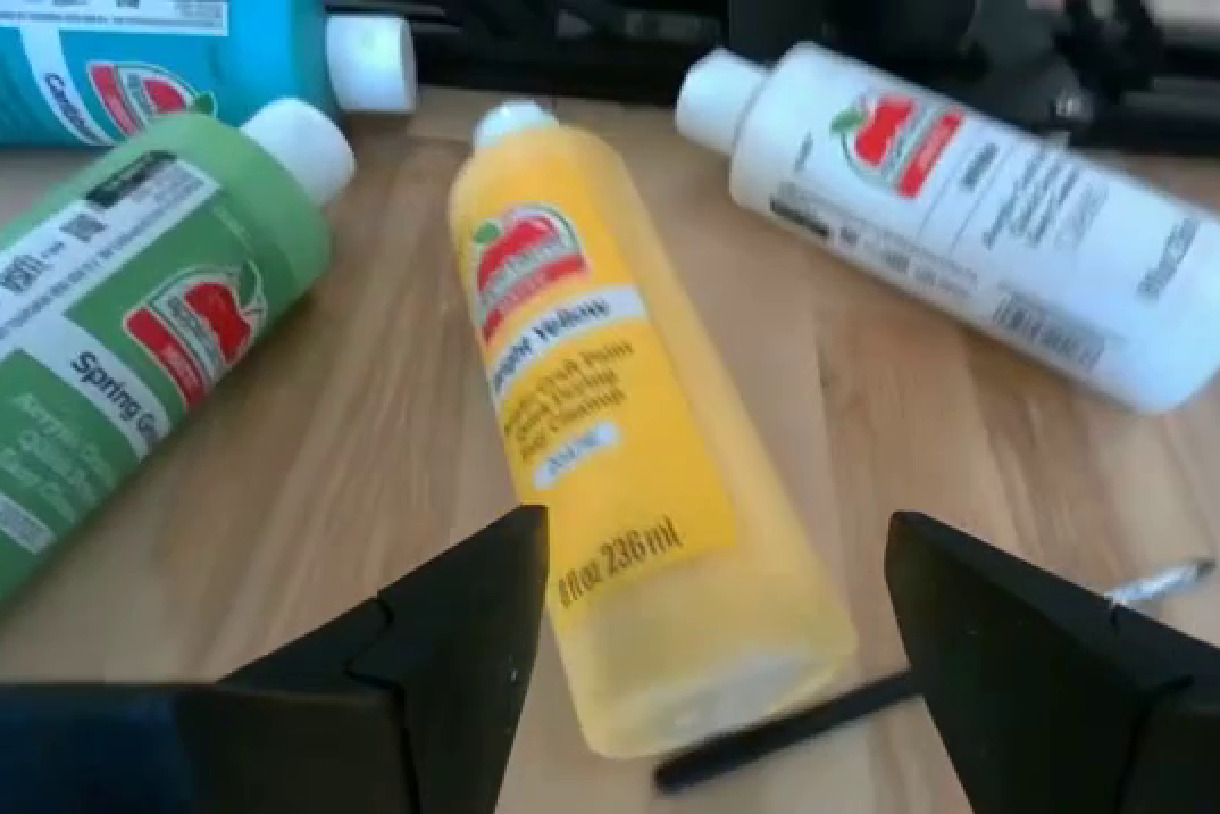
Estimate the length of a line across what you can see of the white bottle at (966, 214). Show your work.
True size ≈ 5.0 cm
Edges: (927, 302), (1007, 123)
Size in pixels = √((1007 − 927)² + (302 − 123)²) = 196 px
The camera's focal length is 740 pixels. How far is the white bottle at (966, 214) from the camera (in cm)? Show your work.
Distance from the camera = focal length × true size / size in pixels = 740 × 5.0 / 196 = 18.9 cm
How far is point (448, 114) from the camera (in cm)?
25.8
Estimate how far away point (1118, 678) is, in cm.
6.1
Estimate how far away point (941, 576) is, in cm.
8.9
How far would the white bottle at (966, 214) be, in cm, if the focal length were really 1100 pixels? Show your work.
Distance from the camera = focal length × true size / size in pixels = 1100 × 5.0 / 196 = 28.1 cm
